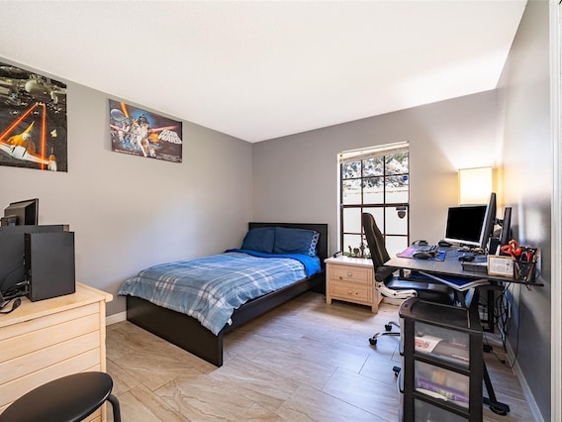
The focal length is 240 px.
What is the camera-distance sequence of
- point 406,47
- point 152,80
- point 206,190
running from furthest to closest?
point 206,190
point 152,80
point 406,47

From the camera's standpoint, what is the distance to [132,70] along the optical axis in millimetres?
2383

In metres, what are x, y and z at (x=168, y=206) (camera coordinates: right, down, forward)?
(-1.57, -0.06, 3.43)

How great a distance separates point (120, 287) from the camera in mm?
2889

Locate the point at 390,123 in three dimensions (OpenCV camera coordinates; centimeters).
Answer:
(152, -122, 334)

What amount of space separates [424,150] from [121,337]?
13.5 ft

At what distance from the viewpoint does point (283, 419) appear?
1.48 metres

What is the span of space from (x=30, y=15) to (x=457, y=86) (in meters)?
3.82

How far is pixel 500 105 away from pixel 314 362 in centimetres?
310

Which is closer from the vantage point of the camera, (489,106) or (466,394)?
(466,394)

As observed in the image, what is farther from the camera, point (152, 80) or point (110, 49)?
point (152, 80)

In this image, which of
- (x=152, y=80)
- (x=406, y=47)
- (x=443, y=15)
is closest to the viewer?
(x=443, y=15)

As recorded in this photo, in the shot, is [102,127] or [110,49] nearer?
[110,49]

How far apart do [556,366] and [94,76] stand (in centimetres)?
408

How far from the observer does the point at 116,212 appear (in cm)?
290

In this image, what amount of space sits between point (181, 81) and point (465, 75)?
9.59 feet

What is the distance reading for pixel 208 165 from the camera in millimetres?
3979

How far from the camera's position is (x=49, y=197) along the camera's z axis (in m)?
2.43

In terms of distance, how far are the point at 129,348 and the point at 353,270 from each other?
8.44 feet

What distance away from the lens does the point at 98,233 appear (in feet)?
9.01

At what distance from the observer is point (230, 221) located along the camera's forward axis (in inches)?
172

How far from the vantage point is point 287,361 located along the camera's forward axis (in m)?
2.07

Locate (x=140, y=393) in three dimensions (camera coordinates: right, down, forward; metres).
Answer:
(-0.98, 1.28, 1.72)
